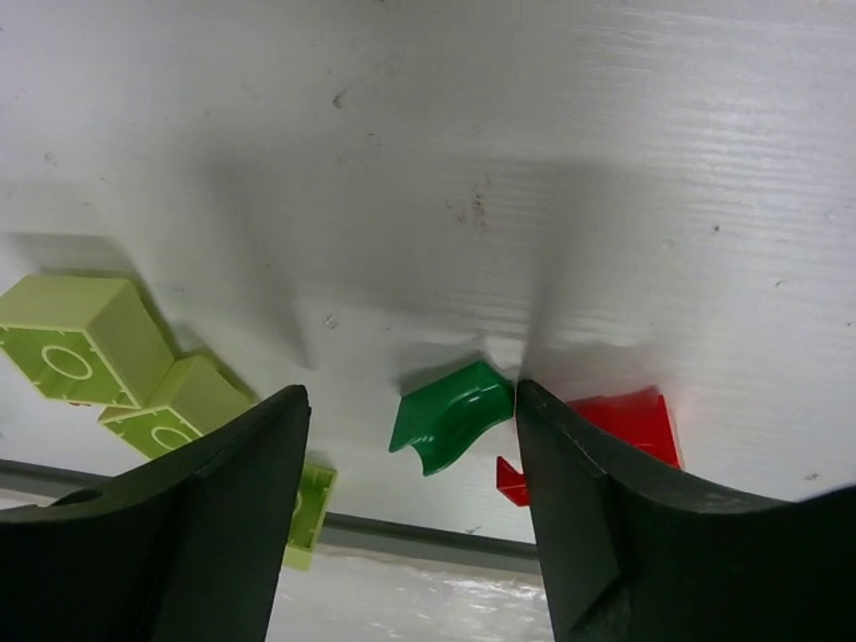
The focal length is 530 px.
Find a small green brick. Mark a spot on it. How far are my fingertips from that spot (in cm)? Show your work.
Where the fingertips would meet: pixel (412, 393), depth ~ 14.9 cm
Small green brick: pixel (316, 480), depth ~ 19.7 cm
Forward = object depth - fingertip depth = 19.7 - 14.9 = 4.8 cm
Right of the fingertips ~ -3.7 cm
Down from the fingertips ~ 3.9 cm
Total distance = sqrt(forward**2 + right**2 + down**2) = sqrt(4.8**2 + (-3.7)**2 + 3.9**2) = 7.2 cm
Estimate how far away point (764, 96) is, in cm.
9.0
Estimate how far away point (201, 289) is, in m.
0.143
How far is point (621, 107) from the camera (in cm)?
9.5
